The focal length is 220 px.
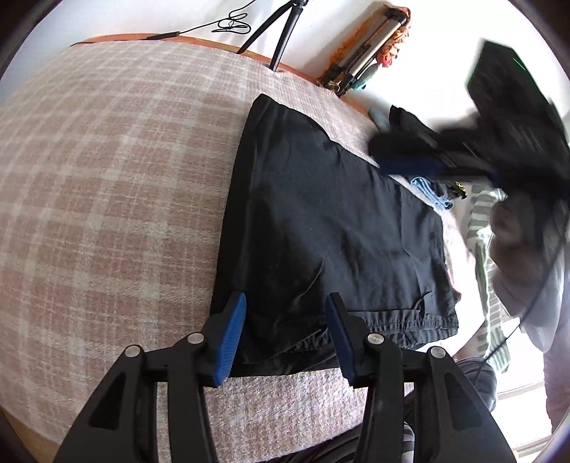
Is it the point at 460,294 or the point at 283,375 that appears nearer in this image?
the point at 283,375

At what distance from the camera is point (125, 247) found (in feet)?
0.362

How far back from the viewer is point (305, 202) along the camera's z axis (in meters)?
0.173

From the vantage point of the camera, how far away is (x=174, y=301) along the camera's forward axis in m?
0.114

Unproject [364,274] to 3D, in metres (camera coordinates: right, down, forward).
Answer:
(0.068, 0.029, 0.173)

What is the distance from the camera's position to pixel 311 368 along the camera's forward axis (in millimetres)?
126

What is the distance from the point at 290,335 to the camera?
118mm

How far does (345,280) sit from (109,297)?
160 millimetres

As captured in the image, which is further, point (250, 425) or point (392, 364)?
point (250, 425)

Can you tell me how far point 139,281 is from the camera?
10.8cm

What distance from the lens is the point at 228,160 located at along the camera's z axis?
179 mm

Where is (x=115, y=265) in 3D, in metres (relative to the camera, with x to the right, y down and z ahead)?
(-0.101, 0.015, 0.103)

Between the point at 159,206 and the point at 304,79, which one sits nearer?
the point at 159,206

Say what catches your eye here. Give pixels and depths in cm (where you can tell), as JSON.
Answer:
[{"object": "pants", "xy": [320, 221], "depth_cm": 17.4}, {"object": "checked blanket", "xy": [106, 177], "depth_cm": 11.8}, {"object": "tripod", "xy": [287, 32]}]

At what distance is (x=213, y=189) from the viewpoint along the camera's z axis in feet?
0.521

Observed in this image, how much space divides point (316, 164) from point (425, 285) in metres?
0.188

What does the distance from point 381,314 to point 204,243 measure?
0.479 ft

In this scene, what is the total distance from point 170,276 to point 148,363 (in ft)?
0.211
